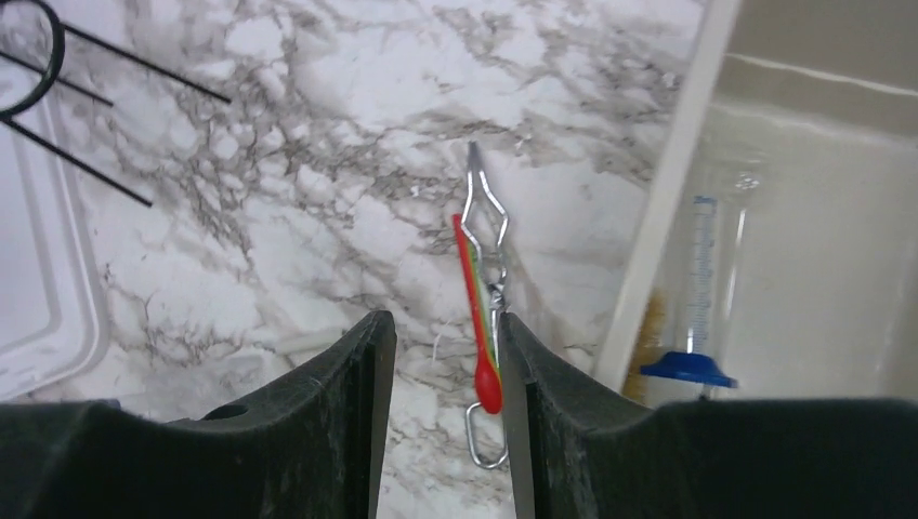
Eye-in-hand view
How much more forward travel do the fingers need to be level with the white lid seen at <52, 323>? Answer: 5.0 in
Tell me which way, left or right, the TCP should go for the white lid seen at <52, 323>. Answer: left
